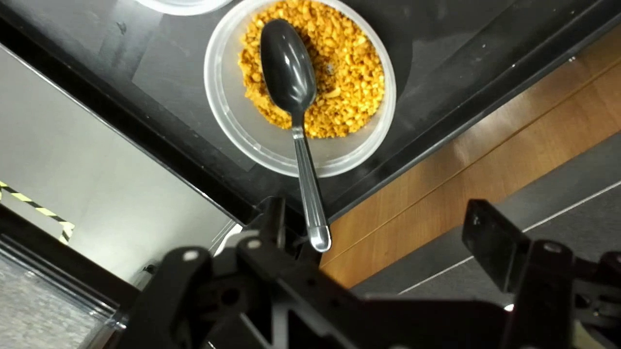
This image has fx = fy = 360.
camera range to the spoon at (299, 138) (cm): 23.5
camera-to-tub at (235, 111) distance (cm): 24.9
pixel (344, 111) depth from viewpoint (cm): 24.1
